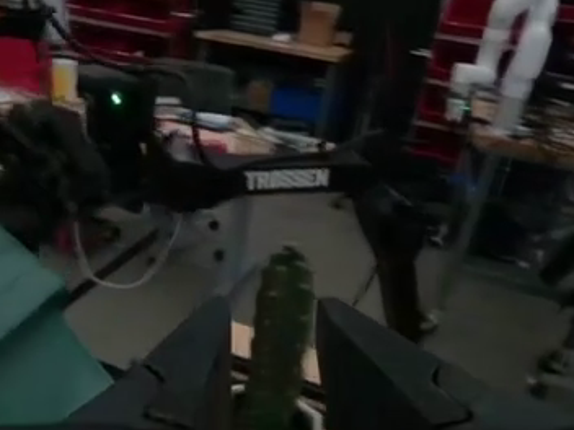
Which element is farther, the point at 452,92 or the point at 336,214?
the point at 336,214

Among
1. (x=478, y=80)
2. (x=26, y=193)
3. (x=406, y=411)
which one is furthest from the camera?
(x=478, y=80)

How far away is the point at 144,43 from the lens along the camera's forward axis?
203.54 inches

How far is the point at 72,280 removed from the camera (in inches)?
102.22

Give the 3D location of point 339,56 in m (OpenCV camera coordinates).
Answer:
(0.443, -1.374, 4.698)

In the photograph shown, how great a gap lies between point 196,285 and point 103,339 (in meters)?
0.660

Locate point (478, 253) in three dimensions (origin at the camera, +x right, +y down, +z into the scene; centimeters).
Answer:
(94.2, 19.3, 274.1)

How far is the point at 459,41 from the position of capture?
4.231m

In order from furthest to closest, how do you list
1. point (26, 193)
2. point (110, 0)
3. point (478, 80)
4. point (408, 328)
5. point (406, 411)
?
point (110, 0), point (478, 80), point (408, 328), point (26, 193), point (406, 411)

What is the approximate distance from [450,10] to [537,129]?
7.137ft

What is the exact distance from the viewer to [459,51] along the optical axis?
4271 mm

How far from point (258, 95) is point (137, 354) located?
10.677 feet

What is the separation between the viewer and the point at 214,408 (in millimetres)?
77

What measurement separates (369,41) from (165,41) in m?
1.928

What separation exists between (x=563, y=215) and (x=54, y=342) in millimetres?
3359

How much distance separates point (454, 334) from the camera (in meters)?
2.714

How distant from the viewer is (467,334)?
273.6 centimetres

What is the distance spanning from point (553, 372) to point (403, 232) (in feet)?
6.994

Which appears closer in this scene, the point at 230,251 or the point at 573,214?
the point at 230,251

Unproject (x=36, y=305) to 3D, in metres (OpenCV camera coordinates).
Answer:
(-0.170, 0.062, 0.340)

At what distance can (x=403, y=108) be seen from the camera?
4.383 meters

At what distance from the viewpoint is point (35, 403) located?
13.21 inches
